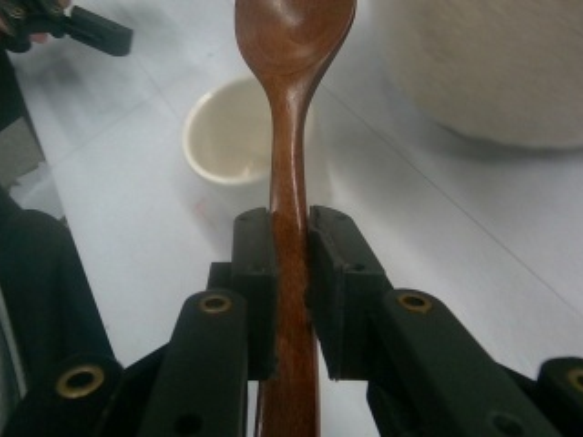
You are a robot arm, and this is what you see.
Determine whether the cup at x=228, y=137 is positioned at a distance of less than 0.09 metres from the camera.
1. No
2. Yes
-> 1
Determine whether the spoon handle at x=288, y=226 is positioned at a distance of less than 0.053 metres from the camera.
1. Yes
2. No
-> 2
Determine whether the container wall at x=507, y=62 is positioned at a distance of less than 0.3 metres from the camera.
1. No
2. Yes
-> 2
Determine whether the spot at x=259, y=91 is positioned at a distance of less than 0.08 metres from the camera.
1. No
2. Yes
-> 1
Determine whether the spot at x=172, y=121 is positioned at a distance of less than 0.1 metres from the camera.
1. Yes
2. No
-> 2
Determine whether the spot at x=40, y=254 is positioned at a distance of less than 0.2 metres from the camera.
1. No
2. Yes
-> 1
